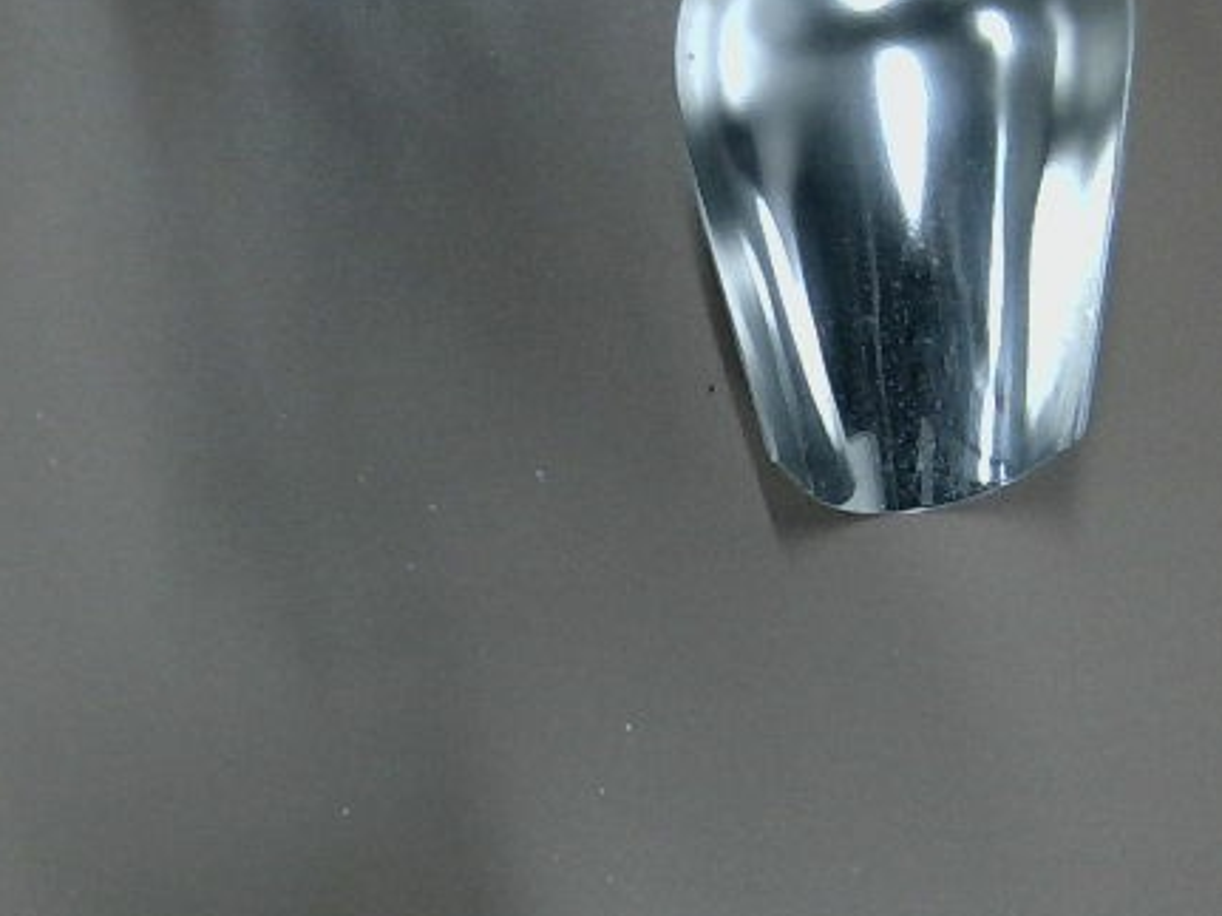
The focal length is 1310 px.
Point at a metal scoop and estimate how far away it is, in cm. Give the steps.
Pixel: (908, 15)
Opposite edges: (698, 180), (1115, 180)
Apparent size = 1115 - 698 = 417 px
Actual size ≈ 8.8 cm
Depth = focal length * actual size / apparent size = 1310 * 8.8 / 417 = 27.6 cm
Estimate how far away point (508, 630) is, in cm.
31.2
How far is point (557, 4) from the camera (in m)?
0.322
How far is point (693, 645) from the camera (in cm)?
30.9
